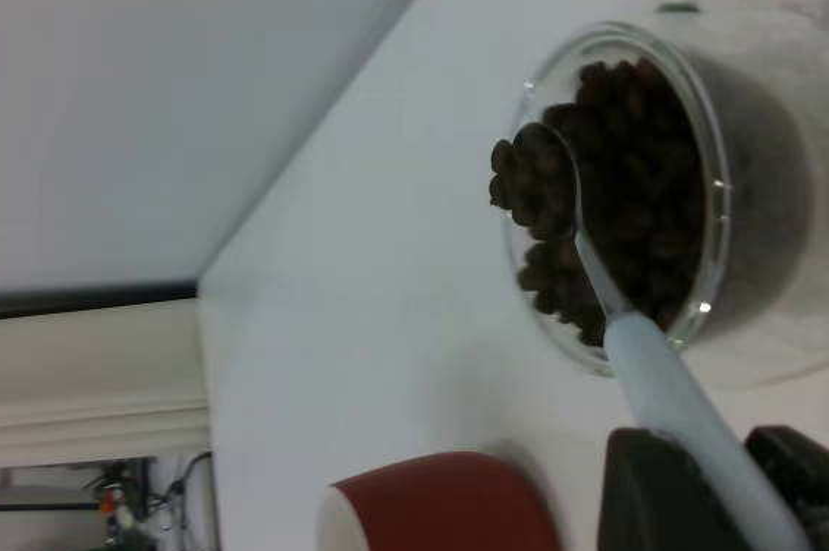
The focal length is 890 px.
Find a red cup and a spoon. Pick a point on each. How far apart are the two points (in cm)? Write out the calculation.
Red cup: pixel (452, 520), depth ~ 36.3 cm
Spoon: pixel (762, 509), depth ~ 11.1 cm
Difference in the image plane ~ 7.8 cm
Depth difference = 36.3 - 11.1 = 25.2 cm
Total distance = sqrt(difference in the image plane**2 + depth difference**2) = sqrt(7.8**2 + 25.2**2) = 26.4 cm
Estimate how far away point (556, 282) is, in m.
0.245
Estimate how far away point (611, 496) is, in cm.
12.2
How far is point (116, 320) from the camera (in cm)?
98.4
